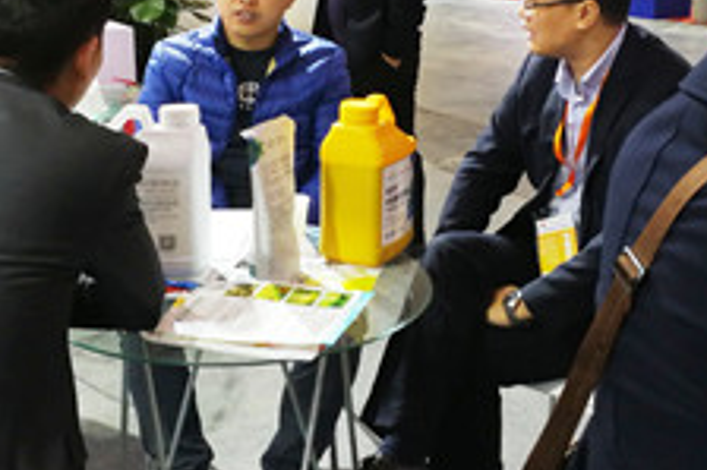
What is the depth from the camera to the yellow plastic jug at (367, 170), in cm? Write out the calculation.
Edge pixels: (370, 95), (370, 267)
Real size parallel to the image plane ~ 35.6 cm
Size in pixels = 267 - 95 = 172 px
Focal length ~ 1180 px
Depth = focal length * real size / size in pixels = 1180 * 35.6 / 172 = 244.2 cm
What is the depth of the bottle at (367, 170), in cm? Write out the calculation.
Edge pixels: (368, 96), (367, 267)
Real size parallel to the image plane ~ 32.7 cm
Size in pixels = sqrt((368 - 367)**2 + (267 - 96)**2) = 171 px
Depth = focal length * real size / size in pixels = 1180 * 32.7 / 171 = 225.6 cm
